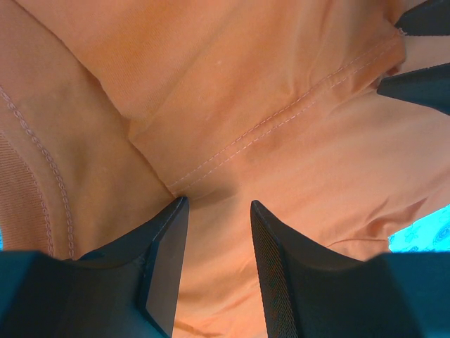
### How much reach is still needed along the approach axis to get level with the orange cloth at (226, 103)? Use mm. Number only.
26

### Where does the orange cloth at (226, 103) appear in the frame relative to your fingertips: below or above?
above

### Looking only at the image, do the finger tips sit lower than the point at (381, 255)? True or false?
false

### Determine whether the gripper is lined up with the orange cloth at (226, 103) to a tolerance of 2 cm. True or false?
false

